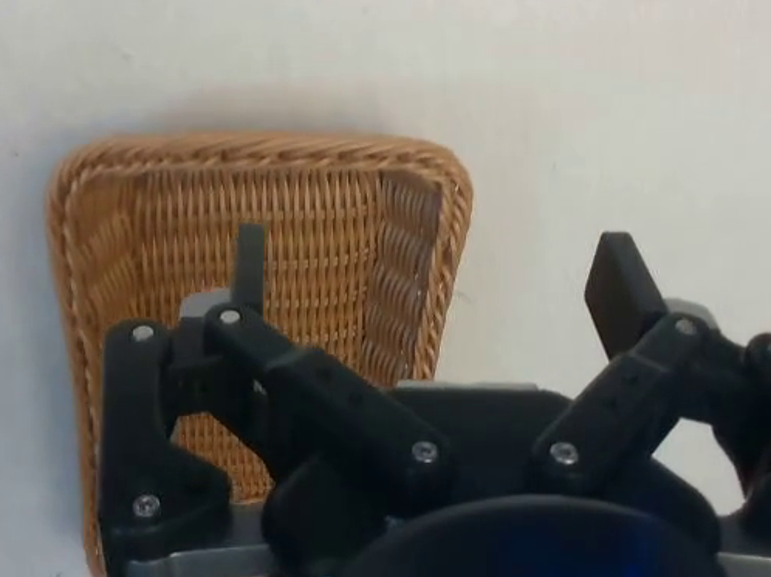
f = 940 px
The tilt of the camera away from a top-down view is 35 deg.
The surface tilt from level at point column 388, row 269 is 71 deg.
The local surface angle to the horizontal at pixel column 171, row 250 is 5 deg.
